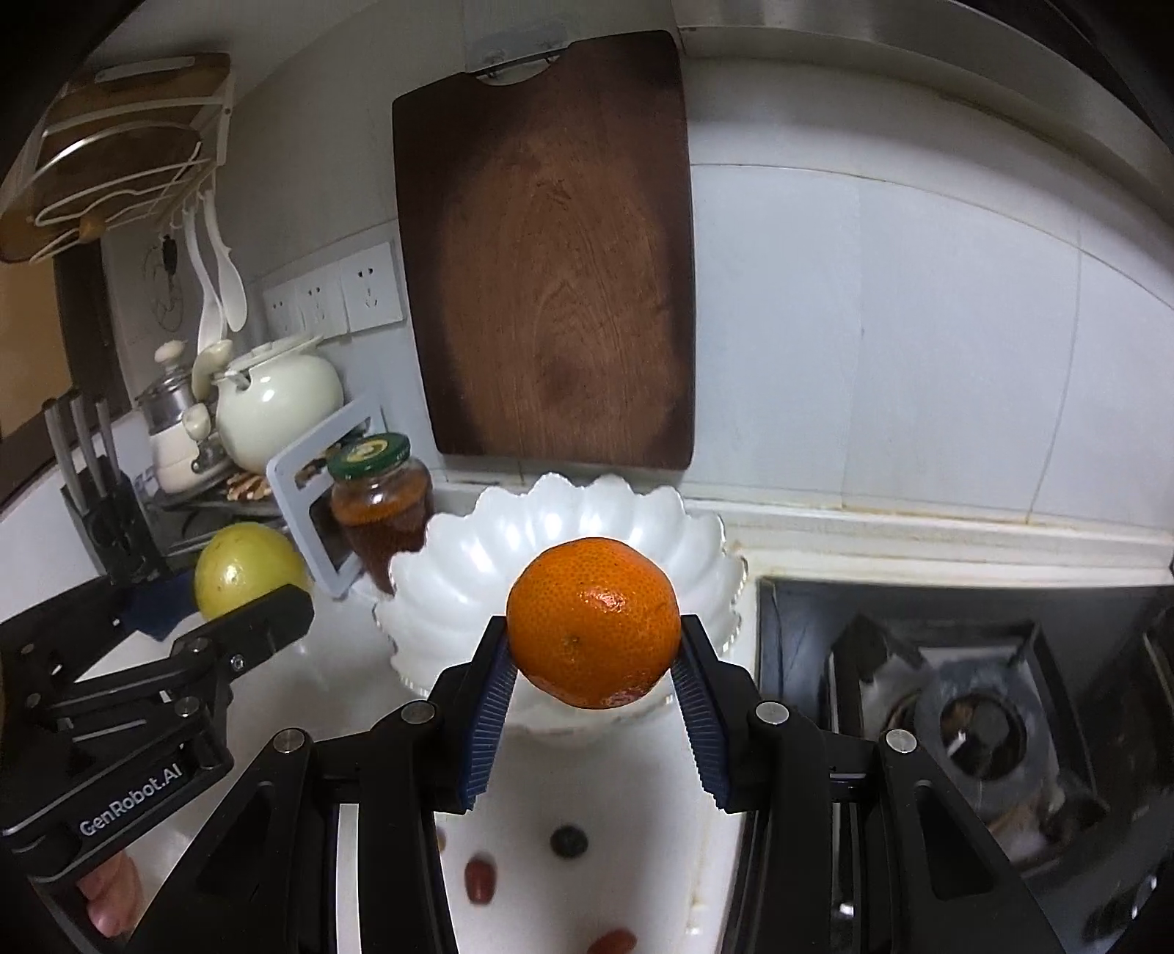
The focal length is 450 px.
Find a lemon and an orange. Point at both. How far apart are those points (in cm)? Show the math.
Lemon: at (246, 561), depth ≈ 11.4 cm
Orange: at (593, 617), depth ≈ 9.8 cm
Gap in the image plane ≈ 11.2 cm
Depth gap = 11.4 - 9.8 = 1.6 cm
Total distance = sqrt(gap in the image plane^2 + depth gap^2) = sqrt(11.2^2 + 1.6^2) = 11.3 cm
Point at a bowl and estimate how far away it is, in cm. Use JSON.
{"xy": [454, 584], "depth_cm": 39.1}
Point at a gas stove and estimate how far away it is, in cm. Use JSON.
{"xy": [963, 667], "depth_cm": 21.8}
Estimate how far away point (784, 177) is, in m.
0.262
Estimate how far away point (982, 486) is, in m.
0.335
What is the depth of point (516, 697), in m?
0.303
